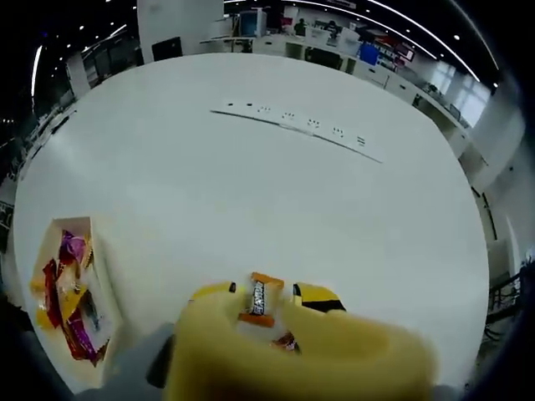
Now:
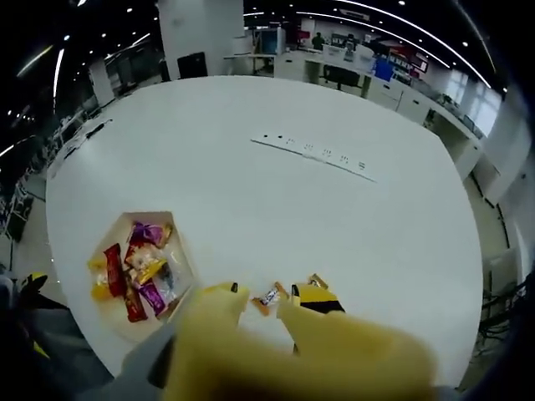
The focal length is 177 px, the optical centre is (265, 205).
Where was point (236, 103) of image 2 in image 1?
[202, 75]
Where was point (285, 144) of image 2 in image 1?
[258, 112]
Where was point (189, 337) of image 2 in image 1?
on the gripper
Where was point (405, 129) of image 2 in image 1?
[400, 109]
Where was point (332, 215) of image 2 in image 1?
[328, 211]
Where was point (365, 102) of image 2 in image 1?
[352, 78]
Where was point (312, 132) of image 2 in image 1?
[292, 100]
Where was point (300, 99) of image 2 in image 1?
[278, 70]
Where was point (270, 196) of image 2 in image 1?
[229, 184]
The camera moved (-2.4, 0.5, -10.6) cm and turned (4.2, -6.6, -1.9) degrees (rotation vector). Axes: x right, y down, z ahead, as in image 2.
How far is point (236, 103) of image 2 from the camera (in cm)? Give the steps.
Match in image 1: (202, 75)
Lens distortion: too large to triangulate
Estimated depth ≈ 53.7 cm
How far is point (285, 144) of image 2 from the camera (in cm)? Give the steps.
Match in image 1: (258, 112)
Lens distortion: too large to triangulate
Estimated depth ≈ 37.8 cm
